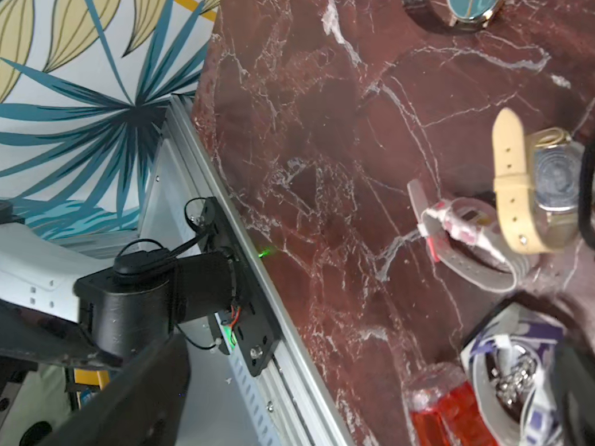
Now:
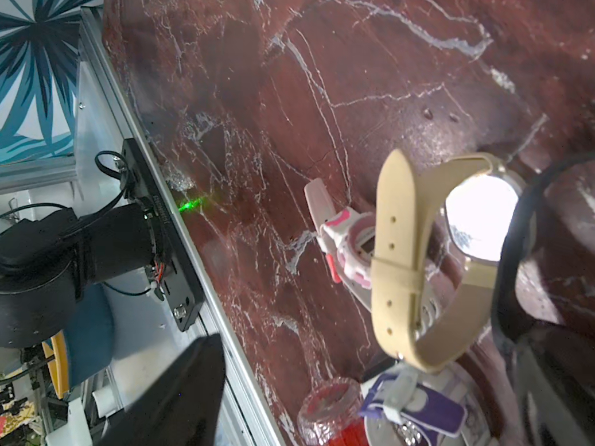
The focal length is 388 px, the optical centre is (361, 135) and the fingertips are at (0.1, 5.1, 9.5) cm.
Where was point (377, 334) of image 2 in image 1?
[503, 227]
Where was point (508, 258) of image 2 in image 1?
[583, 187]
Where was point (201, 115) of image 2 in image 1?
[292, 161]
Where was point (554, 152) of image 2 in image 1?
out of view
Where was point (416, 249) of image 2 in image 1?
[527, 164]
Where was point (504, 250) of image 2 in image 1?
[580, 183]
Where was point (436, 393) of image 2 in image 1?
[537, 323]
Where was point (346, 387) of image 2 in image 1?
[441, 368]
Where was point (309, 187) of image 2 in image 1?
[411, 185]
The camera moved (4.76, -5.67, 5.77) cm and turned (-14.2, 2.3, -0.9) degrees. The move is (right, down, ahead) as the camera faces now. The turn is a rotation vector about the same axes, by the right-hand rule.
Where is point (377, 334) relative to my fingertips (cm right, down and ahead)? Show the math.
In image 1: (503, 227)
Lens distortion: small
Without the rotation = (503, 227) rotated by (14.2, -2.3, 0.9) degrees = (481, 131)
Disparity in y = 131 - 334 = -203 px
Pixels from centre = 131 - 135 = -4 px
Depth = (focal length × move down - pixels from centre × move ahead) / disparity = (388 × (-5.67) - (-4) × 5.77) / (-203) = (-2199.96 - (-23.08)) / (-203) = -2176.88 / (-203) = 10.7 cm
Right of the camera ≈ 0.5 cm
Down from the camera ≈ 5.1 cm
From the fingertips = (right, down, depth) - fingertips = (0.5, 5.1, 10.7) - (0.1, 5.1, 9.5) = (0.4, 0.0, 1.2) cm
Between the fingers? maybe
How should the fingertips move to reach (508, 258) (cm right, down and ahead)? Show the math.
In image 1: (583, 187)
Lens distortion: small
Without the rotation = (583, 187) rotated by (14.2, -2.3, 0.9) degrees = (562, 94)
Disparity in y = 94 - 258 = -164 px
Pixels from centre = 94 - 135 = -41 px
Depth = (focal length × move down - pixels from centre × move ahead) / disparity = (388 × (-5.67) - (-41) × 5.77) / (-164) = (-2199.96 - (-236.57)) / (-164) = -1963.39 / (-164) = 12.0 cm
Right of the camera ≈ 4.6 cm
Down from the camera ≈ 3.6 cm
From the fingertips = (right, down, depth) - fingertips = (4.6, 3.6, 12.0) - (0.1, 5.1, 9.5) = (4.5, -1.5, 2.5) cm
Between the fingers? no
